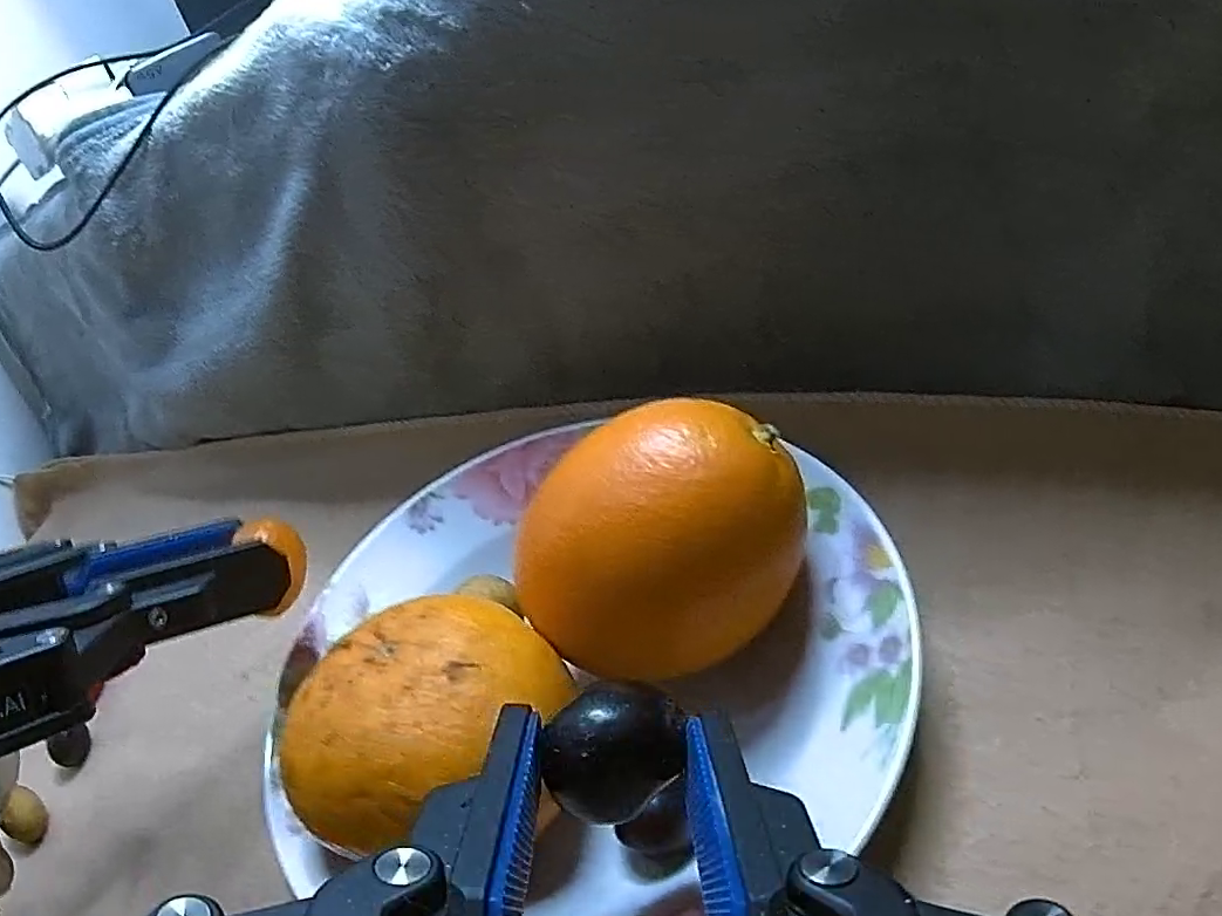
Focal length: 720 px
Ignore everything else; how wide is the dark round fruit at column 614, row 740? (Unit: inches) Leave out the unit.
1.1

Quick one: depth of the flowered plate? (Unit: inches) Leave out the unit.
6.4

